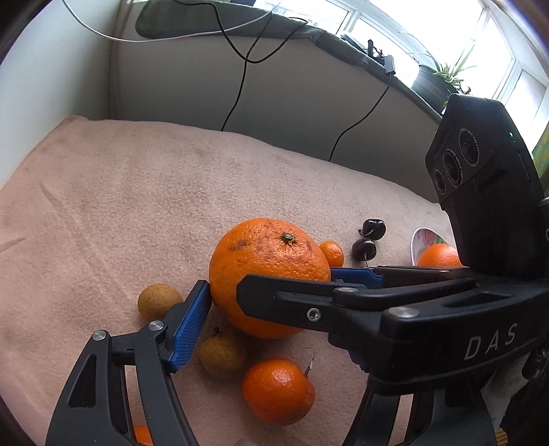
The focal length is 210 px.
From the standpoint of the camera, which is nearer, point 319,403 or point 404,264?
point 319,403

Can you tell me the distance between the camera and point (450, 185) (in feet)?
0.31

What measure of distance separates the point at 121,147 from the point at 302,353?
26.3 cm

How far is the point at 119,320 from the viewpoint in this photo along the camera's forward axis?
0.315 feet

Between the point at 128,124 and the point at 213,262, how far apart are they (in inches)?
9.34

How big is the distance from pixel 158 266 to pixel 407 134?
0.57m

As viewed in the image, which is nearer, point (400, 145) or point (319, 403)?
point (319, 403)

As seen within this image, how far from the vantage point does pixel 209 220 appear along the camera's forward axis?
0.549ft

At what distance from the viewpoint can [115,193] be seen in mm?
146

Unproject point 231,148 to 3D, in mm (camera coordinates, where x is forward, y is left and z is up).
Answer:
(235, 46, 94)

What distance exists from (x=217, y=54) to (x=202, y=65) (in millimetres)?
33

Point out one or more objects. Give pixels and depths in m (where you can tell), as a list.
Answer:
- pink cloth [120, 206]: 0.142 m
- big orange [268, 271]
- plate [420, 245]: 0.231 m
- mandarin [278, 391]: 0.077 m
- potted plant [443, 79]

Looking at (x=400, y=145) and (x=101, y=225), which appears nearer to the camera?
(x=101, y=225)

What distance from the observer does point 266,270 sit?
0.10 meters

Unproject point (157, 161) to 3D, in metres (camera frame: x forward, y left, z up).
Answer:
(0.185, 0.115, 0.068)

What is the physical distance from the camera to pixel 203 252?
149mm

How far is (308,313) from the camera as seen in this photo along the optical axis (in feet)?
0.22

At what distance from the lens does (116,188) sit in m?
0.15
